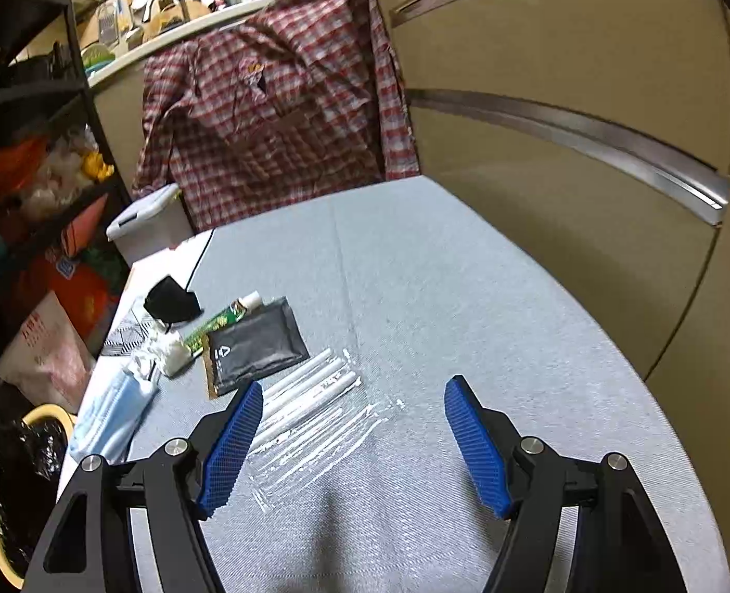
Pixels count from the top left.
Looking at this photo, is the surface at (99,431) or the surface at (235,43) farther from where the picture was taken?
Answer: the surface at (235,43)
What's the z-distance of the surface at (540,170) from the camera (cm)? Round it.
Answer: about 29 centimeters
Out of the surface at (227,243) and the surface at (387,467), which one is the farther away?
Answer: the surface at (227,243)
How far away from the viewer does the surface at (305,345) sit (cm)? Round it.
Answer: about 25 centimeters
